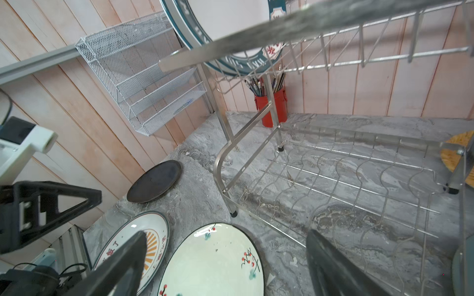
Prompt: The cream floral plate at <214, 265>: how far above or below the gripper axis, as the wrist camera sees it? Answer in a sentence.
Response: The up/down offset of the cream floral plate at <214, 265> from the tool axis, in the gripper frame, is 246 millimetres down.

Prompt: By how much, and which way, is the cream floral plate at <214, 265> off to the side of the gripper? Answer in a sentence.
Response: To line the gripper up with the cream floral plate at <214, 265>, it needs to move 17 millimetres to the left.

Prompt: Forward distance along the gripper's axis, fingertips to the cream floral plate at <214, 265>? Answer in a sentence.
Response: In the pointing direction, the distance still to close between the jaws and the cream floral plate at <214, 265> is 123 millimetres.

